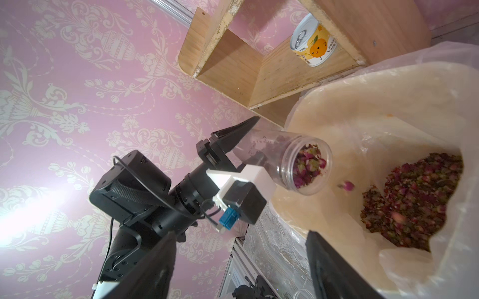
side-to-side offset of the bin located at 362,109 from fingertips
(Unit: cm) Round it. 20 right
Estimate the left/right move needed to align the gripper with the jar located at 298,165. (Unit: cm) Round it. 5 right
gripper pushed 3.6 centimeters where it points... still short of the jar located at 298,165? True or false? true
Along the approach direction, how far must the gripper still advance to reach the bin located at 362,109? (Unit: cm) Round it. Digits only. 21
